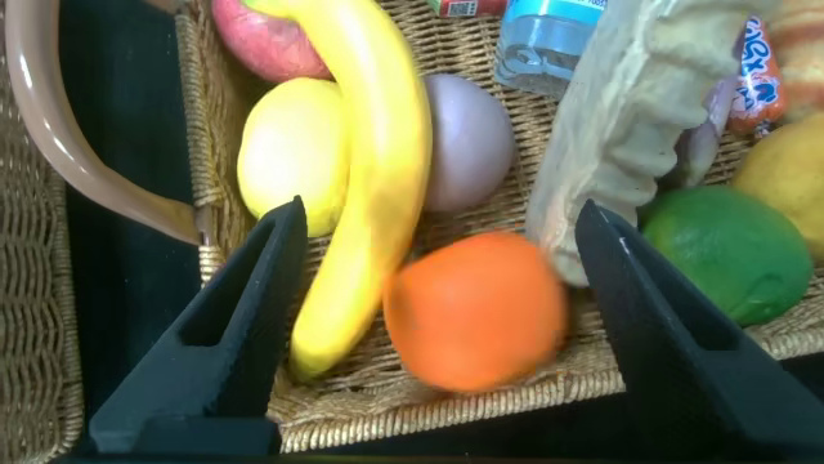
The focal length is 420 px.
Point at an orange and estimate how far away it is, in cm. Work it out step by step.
Position in the image: (477, 300)
Edges: (396, 349), (557, 280)
Size in the image = √((557 − 396)² + (349 − 280)²) = 175 px
True size ≈ 7.4 cm
Depth = focal length × true size ÷ size in the image = 420 × 7.4 ÷ 175 = 17.8 cm
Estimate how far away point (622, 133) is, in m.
0.150
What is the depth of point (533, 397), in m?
0.162
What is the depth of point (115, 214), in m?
0.252
